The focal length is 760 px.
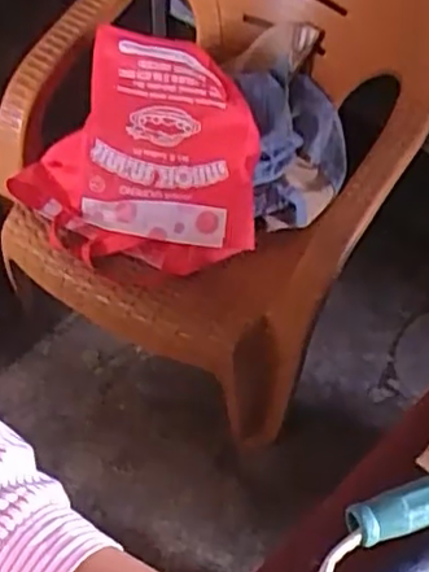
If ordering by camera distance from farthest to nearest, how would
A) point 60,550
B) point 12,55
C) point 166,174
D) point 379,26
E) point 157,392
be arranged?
point 12,55 → point 157,392 → point 379,26 → point 166,174 → point 60,550

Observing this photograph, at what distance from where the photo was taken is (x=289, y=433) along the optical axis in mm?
1384

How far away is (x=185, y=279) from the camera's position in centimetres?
114.3

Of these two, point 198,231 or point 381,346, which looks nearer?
point 198,231

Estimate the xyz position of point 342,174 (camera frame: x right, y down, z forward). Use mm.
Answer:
(209, -179, 1265)

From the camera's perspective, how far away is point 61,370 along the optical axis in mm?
1404

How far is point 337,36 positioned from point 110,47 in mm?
384

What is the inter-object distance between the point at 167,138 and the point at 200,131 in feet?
0.150

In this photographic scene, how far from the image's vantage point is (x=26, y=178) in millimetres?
1135

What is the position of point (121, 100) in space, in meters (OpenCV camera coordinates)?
(-0.131, -0.256, 1.090)

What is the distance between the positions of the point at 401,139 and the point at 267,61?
25.2cm

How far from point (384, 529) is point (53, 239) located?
2.939ft

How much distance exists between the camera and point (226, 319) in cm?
108.5

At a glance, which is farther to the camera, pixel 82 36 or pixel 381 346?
pixel 381 346

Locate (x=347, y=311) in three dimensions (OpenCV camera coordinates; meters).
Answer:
(0.258, 0.052, 1.469)

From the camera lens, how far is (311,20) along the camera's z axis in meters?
1.231

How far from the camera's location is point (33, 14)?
1.584 m

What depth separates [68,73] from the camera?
115.6 centimetres

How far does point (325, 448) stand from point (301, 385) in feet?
0.465

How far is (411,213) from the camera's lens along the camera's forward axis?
1.466 metres

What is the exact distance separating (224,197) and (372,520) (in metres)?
0.804

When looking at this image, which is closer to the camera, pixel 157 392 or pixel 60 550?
pixel 60 550

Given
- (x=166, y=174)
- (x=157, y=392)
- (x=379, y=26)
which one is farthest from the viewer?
(x=157, y=392)
